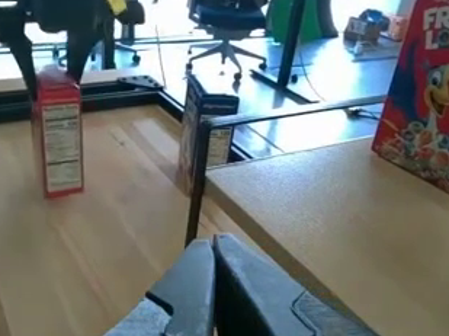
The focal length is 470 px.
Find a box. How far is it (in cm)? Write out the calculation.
Position in the image: (57, 134)
Endpoints: (56, 67), (61, 195)
Apparent span = sqrt((61 - 56)^2 + (195 - 67)^2) = 128 px
Real span: about 13.8 cm
Depth = focal length * real span / apparent span = 470 * 13.8 / 128 = 50.7 cm
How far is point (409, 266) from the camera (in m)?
0.230
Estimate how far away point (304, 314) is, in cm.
6.6
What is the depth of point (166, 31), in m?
3.598
